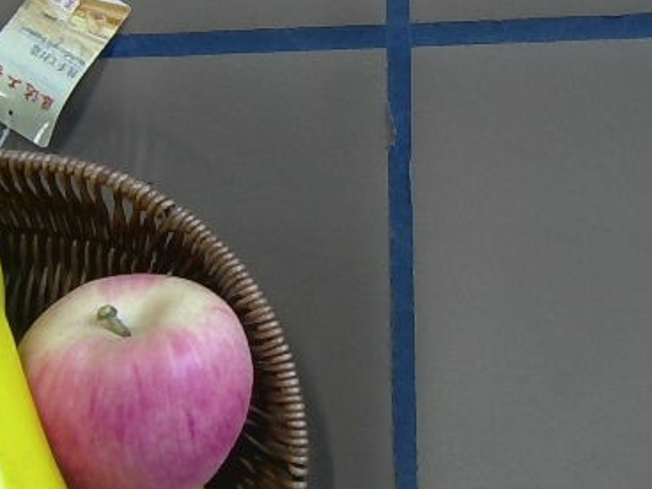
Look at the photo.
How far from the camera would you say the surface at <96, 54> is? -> 35.9 centimetres from the camera.
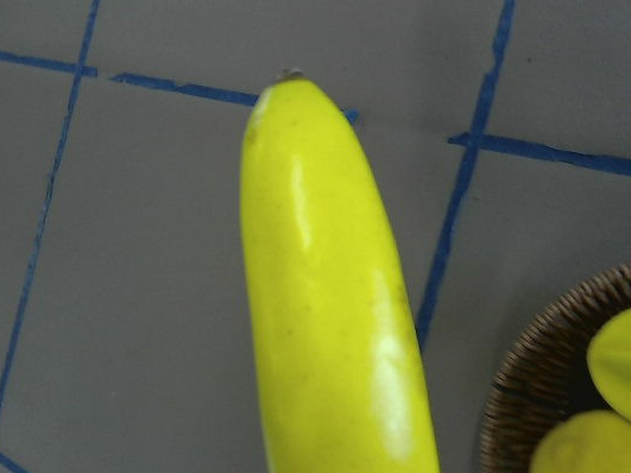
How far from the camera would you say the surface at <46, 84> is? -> 56.8 centimetres from the camera.
